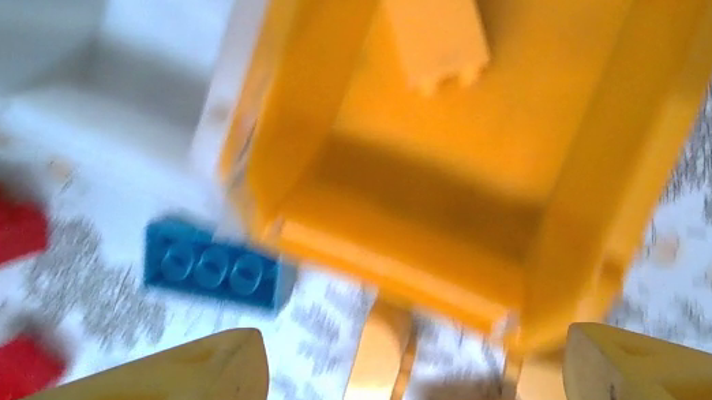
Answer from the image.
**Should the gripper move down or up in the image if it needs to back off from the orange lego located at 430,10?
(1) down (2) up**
1

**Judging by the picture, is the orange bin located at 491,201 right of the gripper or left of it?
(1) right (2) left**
1

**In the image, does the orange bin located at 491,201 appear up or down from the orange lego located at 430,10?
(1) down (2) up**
1

